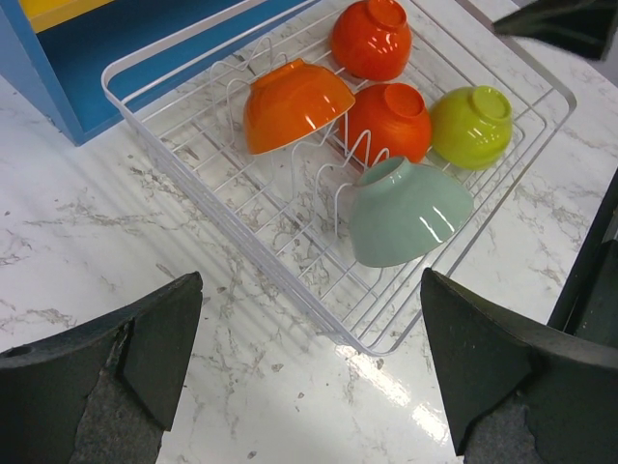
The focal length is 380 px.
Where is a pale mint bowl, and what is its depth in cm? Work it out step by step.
Location: (408, 207)
Endpoints: (350, 234), (456, 181)
Size in pixels = √((456 − 350)² + (234 − 181)²) = 119 px
True size ≈ 10.2 cm
Distance = focal length × true size ÷ size in pixels = 380 × 10.2 ÷ 119 = 32.6 cm
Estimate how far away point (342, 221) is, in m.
0.42
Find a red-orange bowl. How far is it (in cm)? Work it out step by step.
Location: (391, 110)
Endpoints: (348, 126), (430, 122)
Size in pixels = √((430 − 348)² + (126 − 122)²) = 82 px
True size ≈ 9.1 cm
Distance = focal length × true size ÷ size in pixels = 380 × 9.1 ÷ 82 = 42.2 cm
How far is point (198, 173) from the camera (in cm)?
40.1
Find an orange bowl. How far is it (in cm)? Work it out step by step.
Location: (372, 34)
Endpoints: (330, 40), (411, 40)
Size in pixels = 411 − 330 = 81 px
True size ≈ 10.2 cm
Distance = focal length × true size ÷ size in pixels = 380 × 10.2 ÷ 81 = 47.9 cm
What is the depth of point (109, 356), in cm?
8.3
